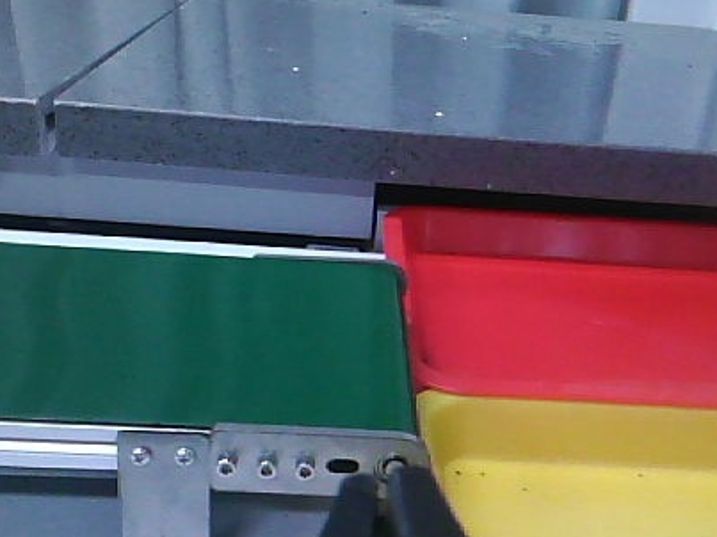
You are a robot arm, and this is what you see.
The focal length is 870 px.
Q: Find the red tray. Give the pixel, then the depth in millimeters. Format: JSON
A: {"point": [639, 322], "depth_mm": 566}
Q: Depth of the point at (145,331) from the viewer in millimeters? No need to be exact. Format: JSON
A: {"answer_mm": 380}
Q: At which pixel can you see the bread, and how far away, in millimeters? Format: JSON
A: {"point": null, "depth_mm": null}
